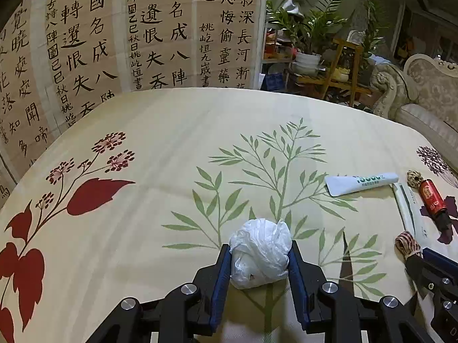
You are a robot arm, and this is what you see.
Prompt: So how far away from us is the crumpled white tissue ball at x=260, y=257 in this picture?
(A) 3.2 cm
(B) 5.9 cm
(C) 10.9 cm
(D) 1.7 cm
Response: (C) 10.9 cm

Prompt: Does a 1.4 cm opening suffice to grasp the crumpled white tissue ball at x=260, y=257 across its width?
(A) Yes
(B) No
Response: (B) No

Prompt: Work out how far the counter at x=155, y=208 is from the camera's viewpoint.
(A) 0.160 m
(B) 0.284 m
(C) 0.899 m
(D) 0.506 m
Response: (A) 0.160 m

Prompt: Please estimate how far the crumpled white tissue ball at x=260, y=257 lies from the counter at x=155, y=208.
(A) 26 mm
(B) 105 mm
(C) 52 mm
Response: (B) 105 mm

